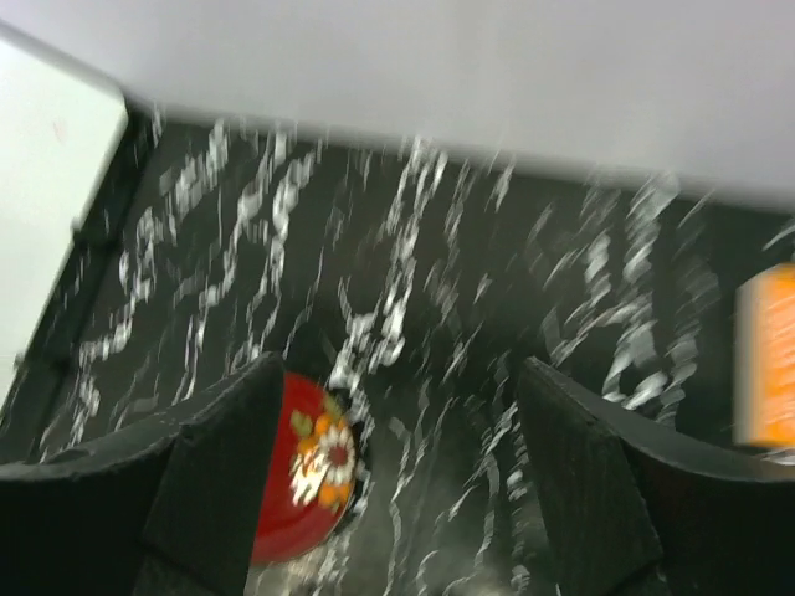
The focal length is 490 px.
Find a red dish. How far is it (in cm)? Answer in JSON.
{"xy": [313, 460], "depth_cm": 42.1}
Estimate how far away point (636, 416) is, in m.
0.094
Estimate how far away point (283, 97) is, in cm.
47.7
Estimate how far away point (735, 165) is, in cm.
39.1
